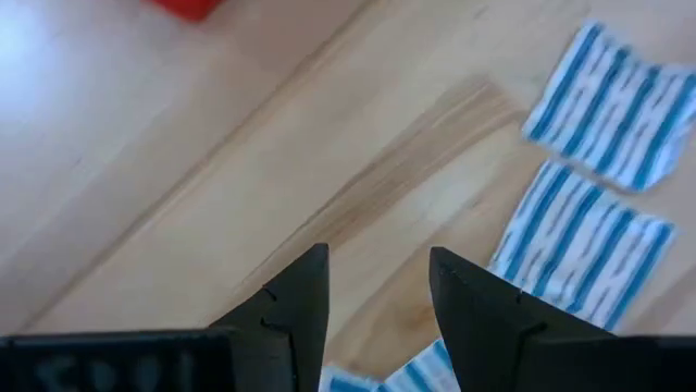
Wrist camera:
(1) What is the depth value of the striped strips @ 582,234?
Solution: 154 mm
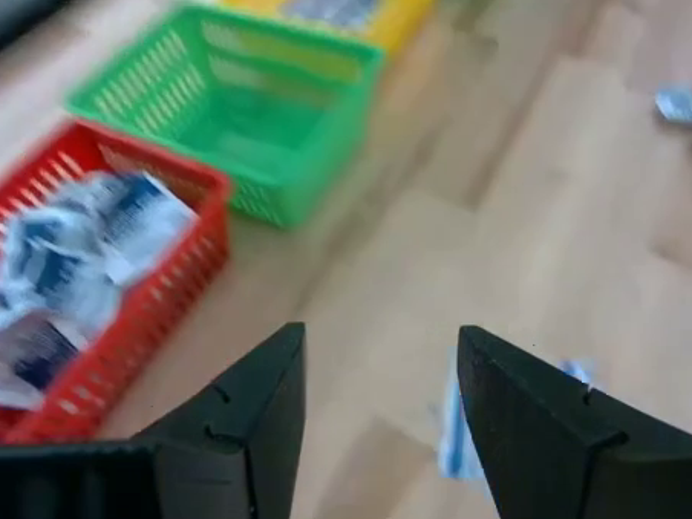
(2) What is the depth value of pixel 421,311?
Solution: 249 mm
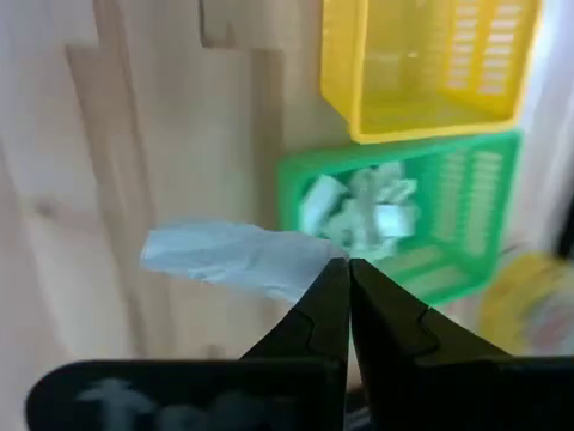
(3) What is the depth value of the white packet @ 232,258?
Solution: 113 mm
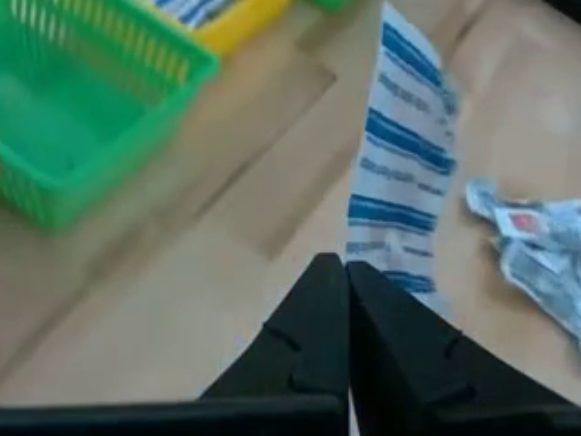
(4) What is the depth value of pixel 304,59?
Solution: 401 mm
